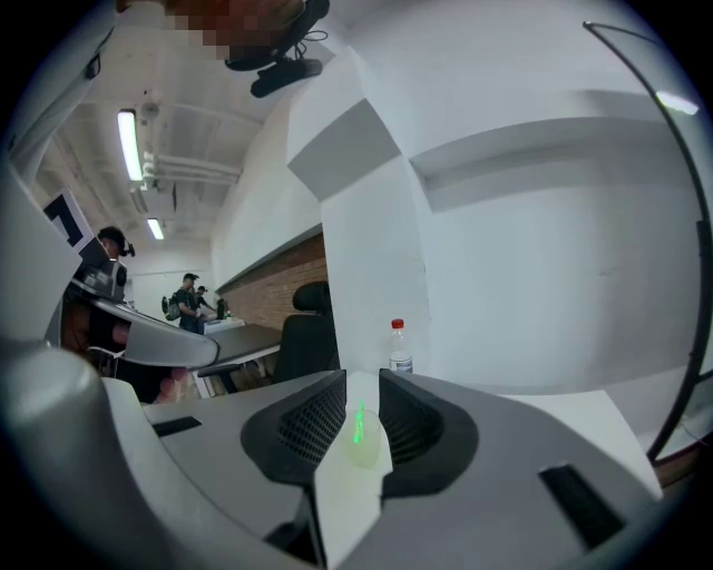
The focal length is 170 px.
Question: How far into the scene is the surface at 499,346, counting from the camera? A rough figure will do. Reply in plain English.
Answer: Roughly 451 millimeters from the viewpoint.

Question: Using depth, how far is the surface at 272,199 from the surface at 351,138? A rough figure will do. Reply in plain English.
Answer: That's roughly 909 millimeters.

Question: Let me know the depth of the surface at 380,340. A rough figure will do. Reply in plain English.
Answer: 529 millimeters, roughly.

